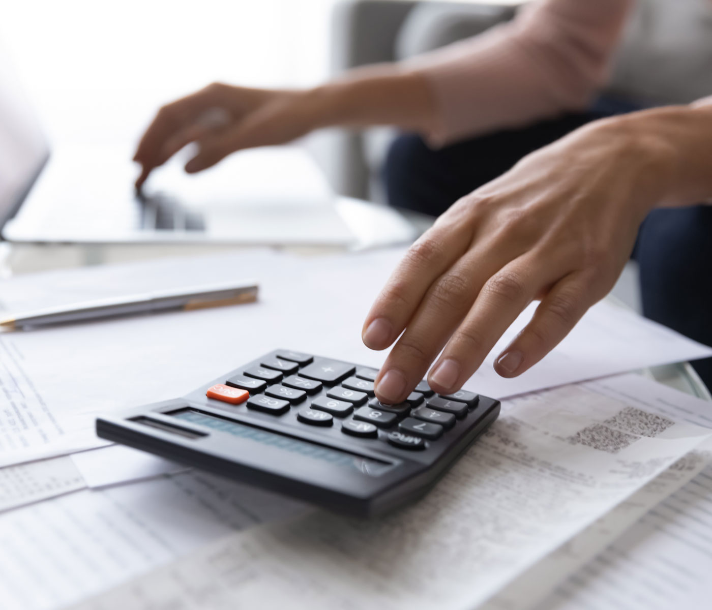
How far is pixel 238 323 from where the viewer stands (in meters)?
0.47

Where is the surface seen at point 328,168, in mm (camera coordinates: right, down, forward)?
(-95, -466, 2244)

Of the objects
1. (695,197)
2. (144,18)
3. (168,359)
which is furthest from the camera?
(144,18)

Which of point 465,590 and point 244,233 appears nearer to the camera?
point 465,590

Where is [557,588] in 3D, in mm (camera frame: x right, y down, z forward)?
(70, 99, 229)

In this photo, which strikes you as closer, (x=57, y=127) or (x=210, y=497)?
(x=210, y=497)

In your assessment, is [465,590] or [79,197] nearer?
[465,590]

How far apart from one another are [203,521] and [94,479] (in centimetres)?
6

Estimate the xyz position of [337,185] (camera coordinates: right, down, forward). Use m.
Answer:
(-0.06, -0.36, 2.00)

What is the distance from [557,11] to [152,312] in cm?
86

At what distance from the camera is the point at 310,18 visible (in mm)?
2461

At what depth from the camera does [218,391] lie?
1.04 ft

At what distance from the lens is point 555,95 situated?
106 cm

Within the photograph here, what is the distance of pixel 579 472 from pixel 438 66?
2.57 feet

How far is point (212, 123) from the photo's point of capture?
0.82 metres

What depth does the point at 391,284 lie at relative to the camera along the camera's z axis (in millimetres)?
369

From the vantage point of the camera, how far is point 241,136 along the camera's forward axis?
2.56ft

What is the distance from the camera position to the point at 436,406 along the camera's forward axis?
310 mm

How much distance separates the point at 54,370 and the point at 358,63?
159 cm

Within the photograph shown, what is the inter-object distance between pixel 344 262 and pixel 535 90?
60 centimetres

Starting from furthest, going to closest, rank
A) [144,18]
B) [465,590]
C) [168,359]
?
1. [144,18]
2. [168,359]
3. [465,590]

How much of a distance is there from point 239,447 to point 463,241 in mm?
206

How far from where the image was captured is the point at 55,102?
2.42m
